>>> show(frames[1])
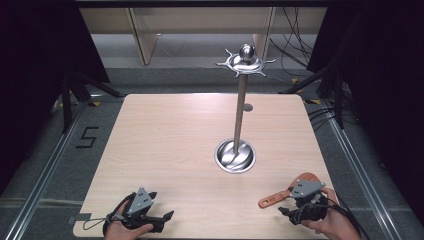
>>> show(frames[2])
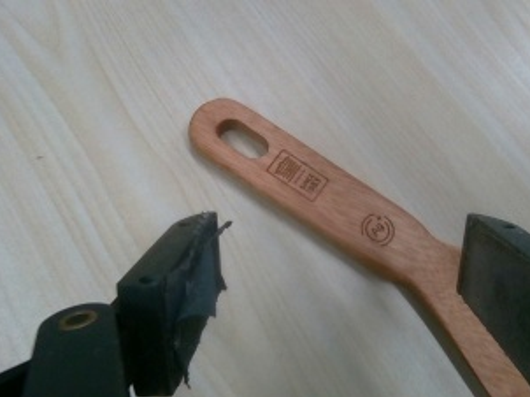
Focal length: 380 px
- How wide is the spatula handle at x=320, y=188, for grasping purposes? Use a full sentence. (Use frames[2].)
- The width across the spatula handle at x=320, y=188 works out to 2.4 cm.
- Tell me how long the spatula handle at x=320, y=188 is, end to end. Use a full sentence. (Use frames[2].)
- In real life, the spatula handle at x=320, y=188 is about 10.0 cm long.
